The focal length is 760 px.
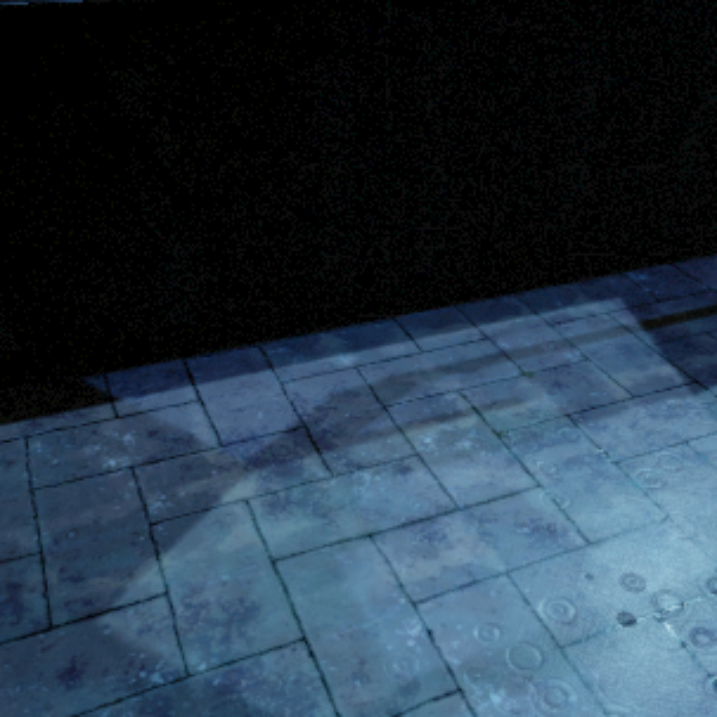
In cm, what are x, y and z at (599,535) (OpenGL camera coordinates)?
(102, -76, -304)

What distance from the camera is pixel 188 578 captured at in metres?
2.90

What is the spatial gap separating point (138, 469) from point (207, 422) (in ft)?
1.45

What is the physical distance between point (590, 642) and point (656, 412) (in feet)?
5.25

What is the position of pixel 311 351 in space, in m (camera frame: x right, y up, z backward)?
(-0.25, -0.01, -4.37)

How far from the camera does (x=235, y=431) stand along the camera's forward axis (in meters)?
3.73

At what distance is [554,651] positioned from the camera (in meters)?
2.53

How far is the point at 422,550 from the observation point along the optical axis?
3.00m

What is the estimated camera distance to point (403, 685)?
7.98 feet

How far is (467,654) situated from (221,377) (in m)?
2.17

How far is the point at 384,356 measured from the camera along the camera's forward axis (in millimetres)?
4317

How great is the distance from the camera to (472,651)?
254 cm

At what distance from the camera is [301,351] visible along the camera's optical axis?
437 centimetres

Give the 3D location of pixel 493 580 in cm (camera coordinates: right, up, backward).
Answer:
(53, -89, -284)

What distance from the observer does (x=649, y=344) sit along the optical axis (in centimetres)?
439

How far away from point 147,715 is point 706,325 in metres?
3.82
